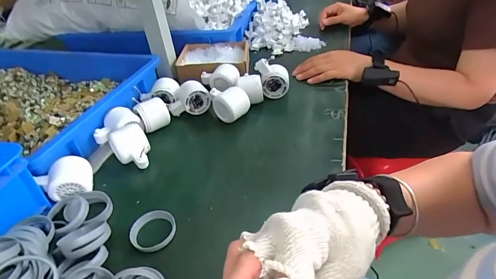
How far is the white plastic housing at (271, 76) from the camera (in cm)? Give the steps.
Opposite edges: (267, 59), (267, 97)
True span ≈ 8.1 cm
Span in the image = 97 - 59 = 38 px
Focal length ≈ 310 px
Depth = focal length · true span / span in the image = 310 · 8.1 / 38 = 66.1 cm
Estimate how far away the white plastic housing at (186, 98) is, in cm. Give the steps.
Opposite edges: (168, 105), (210, 105)
True span ≈ 8.8 cm
Span in the image = 210 - 168 = 42 px
Depth = focal length · true span / span in the image = 310 · 8.8 / 42 = 65.0 cm
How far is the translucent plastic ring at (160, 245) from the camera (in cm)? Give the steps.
Opposite edges: (129, 231), (176, 230)
True span ≈ 6.3 cm
Span in the image = √((176 - 129)² + (231 - 230)²) = 47 px
Depth = focal length · true span / span in the image = 310 · 6.3 / 47 = 41.6 cm
